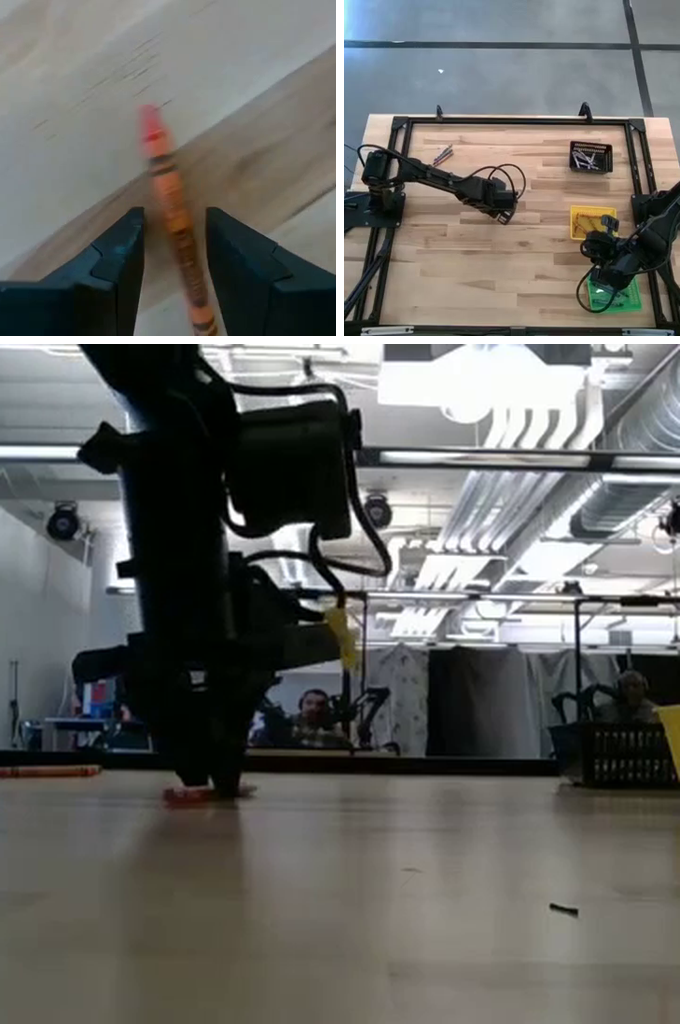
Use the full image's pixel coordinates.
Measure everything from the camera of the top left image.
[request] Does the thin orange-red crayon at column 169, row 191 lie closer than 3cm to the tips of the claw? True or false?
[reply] True
